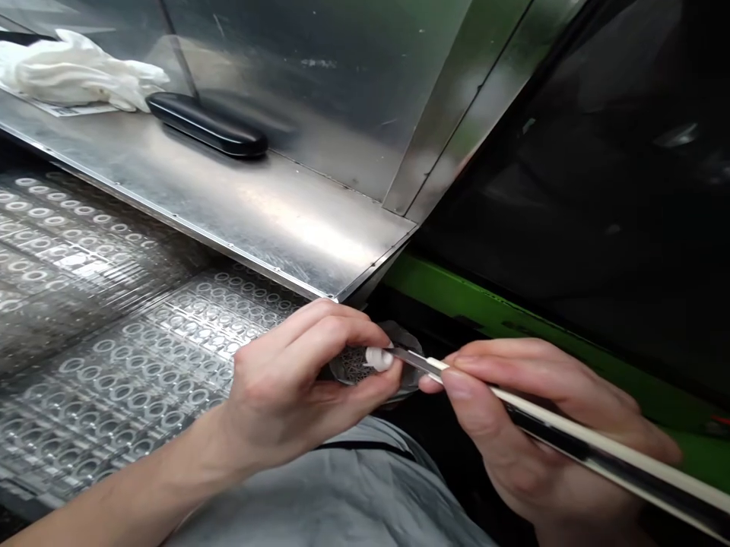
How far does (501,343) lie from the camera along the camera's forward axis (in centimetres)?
11.2

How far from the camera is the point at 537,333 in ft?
1.762

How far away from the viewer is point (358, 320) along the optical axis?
0.123 meters

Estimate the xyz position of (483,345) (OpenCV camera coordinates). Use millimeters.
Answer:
(62, 50, 117)

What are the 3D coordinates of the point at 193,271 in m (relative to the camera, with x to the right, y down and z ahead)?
(-0.368, -0.006, 0.560)

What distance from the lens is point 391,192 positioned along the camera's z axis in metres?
0.245

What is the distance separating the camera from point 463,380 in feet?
0.335

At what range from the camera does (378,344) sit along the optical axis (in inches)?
5.30

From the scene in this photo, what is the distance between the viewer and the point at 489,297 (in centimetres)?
50.3

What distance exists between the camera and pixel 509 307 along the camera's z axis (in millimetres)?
494

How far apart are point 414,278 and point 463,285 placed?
0.130m

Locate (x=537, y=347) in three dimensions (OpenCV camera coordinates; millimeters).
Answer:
(82, 47, 104)

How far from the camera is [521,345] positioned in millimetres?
107
